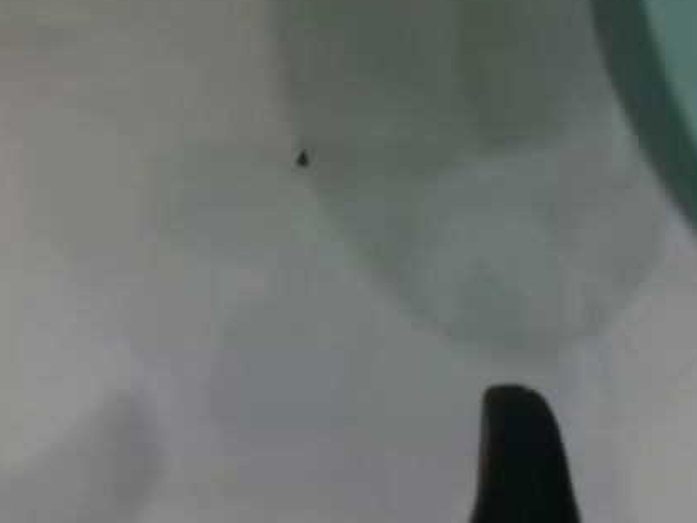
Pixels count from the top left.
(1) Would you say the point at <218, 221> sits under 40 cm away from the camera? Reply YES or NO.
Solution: YES.
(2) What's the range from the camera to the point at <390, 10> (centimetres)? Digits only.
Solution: 26.4
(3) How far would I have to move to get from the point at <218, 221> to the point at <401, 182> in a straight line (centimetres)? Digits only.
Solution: 5.2
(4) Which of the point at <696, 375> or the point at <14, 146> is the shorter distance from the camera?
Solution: point at <14, 146>
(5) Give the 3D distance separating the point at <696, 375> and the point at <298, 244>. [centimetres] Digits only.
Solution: 14.4
